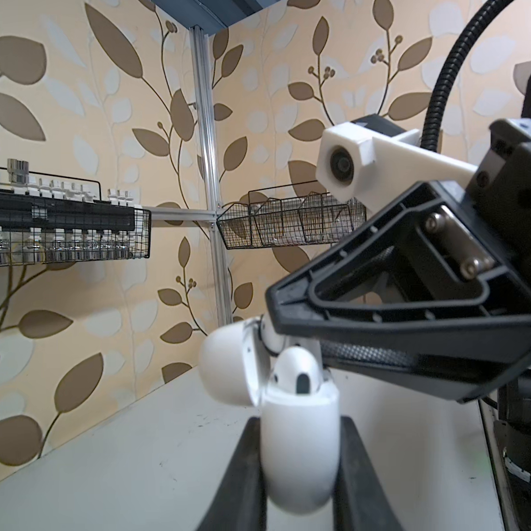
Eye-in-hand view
1. Set the gripper width for the lid located at (235, 358): how wide is it? Report lengths in m. Just the number.
0.020
